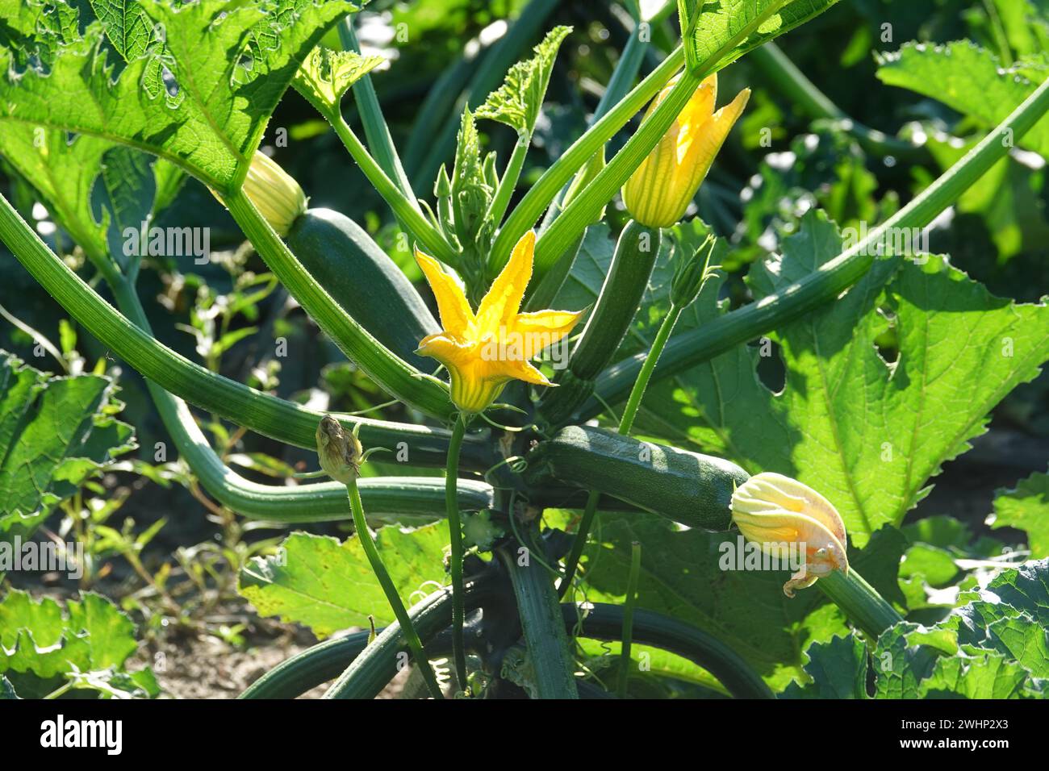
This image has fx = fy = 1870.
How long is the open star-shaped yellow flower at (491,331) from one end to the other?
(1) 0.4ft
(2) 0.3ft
1
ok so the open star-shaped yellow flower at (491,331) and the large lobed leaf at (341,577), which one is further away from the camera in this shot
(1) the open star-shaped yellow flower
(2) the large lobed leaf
2
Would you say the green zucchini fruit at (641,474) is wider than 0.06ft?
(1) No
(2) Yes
2
